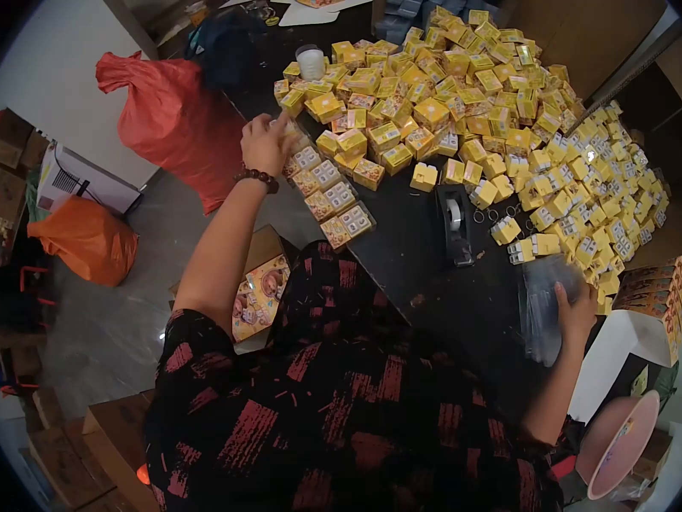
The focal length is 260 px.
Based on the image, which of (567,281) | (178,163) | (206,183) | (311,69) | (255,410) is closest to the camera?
(255,410)

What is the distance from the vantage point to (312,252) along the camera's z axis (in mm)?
567

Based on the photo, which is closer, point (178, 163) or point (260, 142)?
point (260, 142)

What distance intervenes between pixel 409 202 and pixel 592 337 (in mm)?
564

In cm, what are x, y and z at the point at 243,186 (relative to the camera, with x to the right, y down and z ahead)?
(-15.4, -10.7, 38.1)

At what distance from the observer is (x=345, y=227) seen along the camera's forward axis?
1.477 feet

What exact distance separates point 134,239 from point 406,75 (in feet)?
5.337

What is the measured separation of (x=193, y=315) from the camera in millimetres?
283

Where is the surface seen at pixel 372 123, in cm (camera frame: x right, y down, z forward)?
(5.8, -25.6, 45.8)

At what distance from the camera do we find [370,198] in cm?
51.0

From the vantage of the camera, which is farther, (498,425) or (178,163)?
(178,163)

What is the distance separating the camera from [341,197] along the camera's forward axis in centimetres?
45.8

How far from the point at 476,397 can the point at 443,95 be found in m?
0.492

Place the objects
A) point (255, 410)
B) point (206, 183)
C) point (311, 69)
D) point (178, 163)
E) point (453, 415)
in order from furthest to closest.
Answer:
1. point (206, 183)
2. point (178, 163)
3. point (311, 69)
4. point (453, 415)
5. point (255, 410)

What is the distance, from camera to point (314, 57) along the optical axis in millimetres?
459

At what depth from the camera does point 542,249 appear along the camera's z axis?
0.413 metres

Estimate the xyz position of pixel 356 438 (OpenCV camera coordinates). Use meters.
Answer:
(0.012, 0.173, 0.205)

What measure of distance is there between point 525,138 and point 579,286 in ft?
0.997

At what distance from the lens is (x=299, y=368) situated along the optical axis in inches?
10.20

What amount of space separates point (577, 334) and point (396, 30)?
810 mm

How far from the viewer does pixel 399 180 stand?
50.5 cm

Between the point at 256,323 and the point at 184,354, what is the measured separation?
75.8cm

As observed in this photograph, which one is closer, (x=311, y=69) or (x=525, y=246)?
(x=525, y=246)
